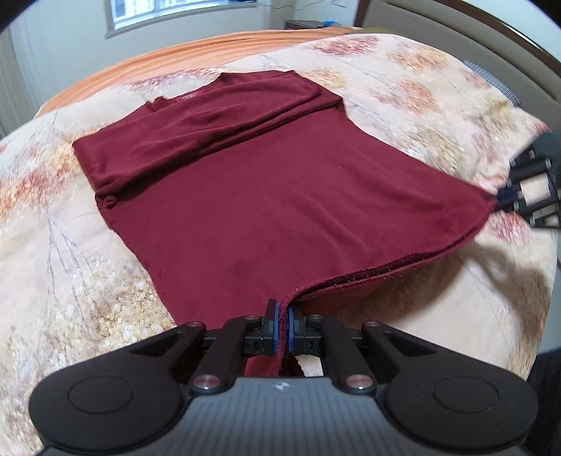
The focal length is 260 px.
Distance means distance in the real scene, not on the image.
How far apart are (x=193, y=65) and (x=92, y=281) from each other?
0.905 metres

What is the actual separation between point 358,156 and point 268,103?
0.176 meters

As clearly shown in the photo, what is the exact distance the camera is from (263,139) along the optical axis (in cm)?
35.9

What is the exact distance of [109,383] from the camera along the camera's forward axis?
49mm

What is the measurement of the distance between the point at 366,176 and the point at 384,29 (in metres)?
1.558

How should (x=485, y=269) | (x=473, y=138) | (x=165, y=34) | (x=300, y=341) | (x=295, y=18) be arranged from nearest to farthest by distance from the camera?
(x=300, y=341) → (x=485, y=269) → (x=473, y=138) → (x=165, y=34) → (x=295, y=18)

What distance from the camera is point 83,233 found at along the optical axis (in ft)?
0.804

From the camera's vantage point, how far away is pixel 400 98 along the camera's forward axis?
0.502m

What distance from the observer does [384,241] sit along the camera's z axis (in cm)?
27.2

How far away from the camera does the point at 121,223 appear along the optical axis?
0.851 feet

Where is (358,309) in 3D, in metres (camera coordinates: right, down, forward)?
(0.073, 0.067, 0.235)

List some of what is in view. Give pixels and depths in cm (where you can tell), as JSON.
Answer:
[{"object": "dark red shirt", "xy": [274, 196], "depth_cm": 30.1}, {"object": "headboard", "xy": [473, 21]}, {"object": "floral bedspread", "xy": [63, 266], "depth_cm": 21.9}]

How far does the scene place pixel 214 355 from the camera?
6.9 centimetres

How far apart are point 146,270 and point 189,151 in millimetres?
169

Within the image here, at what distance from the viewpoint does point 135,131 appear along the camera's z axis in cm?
32.7

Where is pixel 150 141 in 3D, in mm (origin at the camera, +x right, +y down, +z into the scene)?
(-185, -137, 319)

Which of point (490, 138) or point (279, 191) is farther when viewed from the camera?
point (490, 138)

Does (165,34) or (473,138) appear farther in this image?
(165,34)
